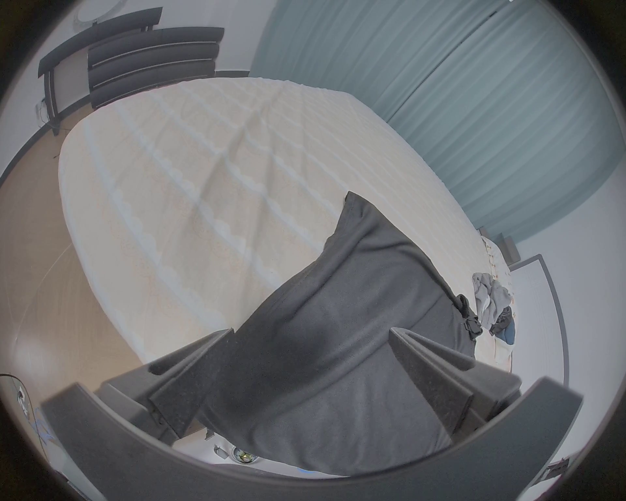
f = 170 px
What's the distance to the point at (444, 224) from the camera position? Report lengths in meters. About 0.535 meters.
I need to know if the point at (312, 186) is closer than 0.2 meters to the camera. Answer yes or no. No.
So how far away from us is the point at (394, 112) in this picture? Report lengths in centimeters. About 103.0 centimeters.
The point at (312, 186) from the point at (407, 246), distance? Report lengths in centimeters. About 22.2 centimeters.
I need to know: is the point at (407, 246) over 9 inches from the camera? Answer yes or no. Yes.
